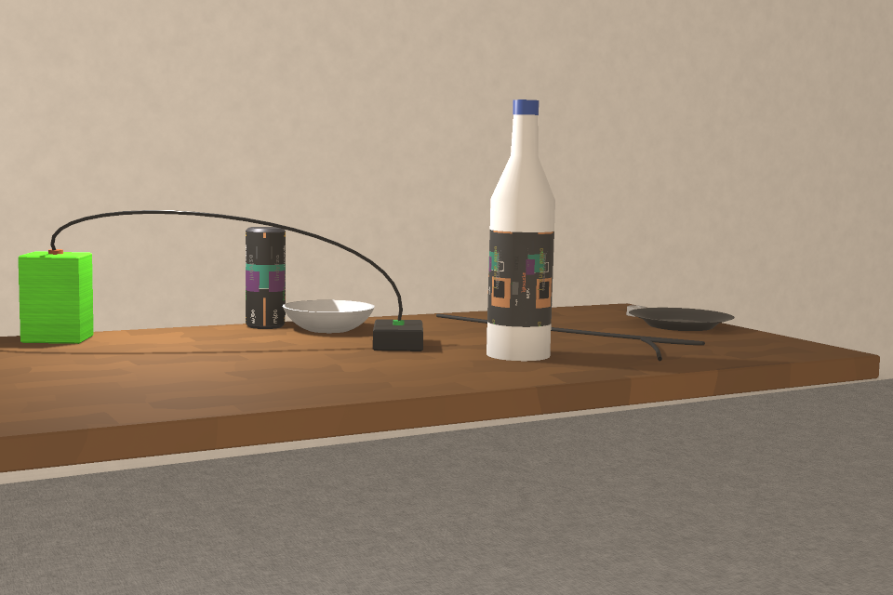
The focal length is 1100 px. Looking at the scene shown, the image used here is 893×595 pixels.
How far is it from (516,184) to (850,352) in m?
0.489

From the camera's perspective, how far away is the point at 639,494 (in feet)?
11.387

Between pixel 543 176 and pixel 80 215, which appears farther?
pixel 80 215

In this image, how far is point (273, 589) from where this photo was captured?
2.646 metres

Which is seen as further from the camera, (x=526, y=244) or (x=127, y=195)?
(x=127, y=195)

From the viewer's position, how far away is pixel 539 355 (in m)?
1.289

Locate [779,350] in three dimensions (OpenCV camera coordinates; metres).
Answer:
(0.421, 0.068, 1.392)

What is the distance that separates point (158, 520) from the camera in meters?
3.125

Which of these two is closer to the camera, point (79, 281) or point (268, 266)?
point (79, 281)

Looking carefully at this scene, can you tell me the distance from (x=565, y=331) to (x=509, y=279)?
0.823 feet

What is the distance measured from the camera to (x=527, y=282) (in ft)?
4.171

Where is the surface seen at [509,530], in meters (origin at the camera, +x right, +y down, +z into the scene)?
(0.177, 0.657, 3.106)

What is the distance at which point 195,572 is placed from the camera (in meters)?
2.745

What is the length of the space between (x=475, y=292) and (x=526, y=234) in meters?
2.932

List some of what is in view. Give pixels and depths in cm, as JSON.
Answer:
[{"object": "bowl", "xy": [328, 319], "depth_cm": 142.0}, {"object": "bottle", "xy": [521, 248], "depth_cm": 126.6}]

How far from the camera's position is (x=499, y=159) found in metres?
4.176

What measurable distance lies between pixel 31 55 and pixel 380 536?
5.824 ft

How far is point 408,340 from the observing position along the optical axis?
1.327 metres
